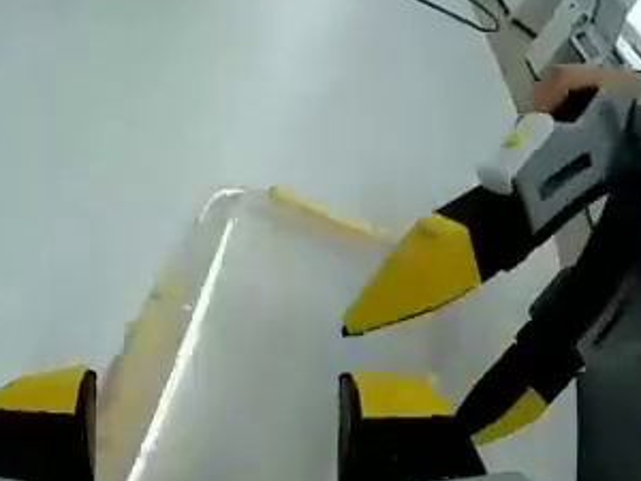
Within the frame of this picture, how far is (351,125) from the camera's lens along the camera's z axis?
0.37 m

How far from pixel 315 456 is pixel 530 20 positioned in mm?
4746

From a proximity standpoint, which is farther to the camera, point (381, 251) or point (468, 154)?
point (468, 154)

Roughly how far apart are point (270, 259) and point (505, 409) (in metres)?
0.15

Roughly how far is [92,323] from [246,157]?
152 mm

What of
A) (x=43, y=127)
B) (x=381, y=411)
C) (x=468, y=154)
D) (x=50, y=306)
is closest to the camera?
(x=381, y=411)

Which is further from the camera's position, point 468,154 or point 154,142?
point 468,154

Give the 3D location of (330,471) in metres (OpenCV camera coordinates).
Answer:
(0.011, 0.118, 0.211)

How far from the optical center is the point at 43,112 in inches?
9.30

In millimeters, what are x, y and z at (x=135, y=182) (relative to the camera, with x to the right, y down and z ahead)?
(-107, -32, 245)

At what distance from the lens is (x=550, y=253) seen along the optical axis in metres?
0.41

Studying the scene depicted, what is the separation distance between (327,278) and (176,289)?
0.09m

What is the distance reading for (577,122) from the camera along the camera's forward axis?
13.2 centimetres

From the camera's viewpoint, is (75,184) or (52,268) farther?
(75,184)

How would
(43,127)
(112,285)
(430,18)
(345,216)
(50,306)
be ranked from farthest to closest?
(430,18), (345,216), (43,127), (112,285), (50,306)

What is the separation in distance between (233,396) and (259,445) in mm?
28

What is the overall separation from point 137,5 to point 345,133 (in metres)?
0.22

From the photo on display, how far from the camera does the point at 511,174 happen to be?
135 mm

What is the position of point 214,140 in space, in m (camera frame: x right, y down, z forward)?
(-0.070, -0.067, 0.290)

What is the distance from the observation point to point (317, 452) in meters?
0.21

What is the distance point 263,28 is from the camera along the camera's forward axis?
1.293ft

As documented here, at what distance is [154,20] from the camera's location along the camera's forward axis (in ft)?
1.10

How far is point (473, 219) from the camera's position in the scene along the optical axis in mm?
139
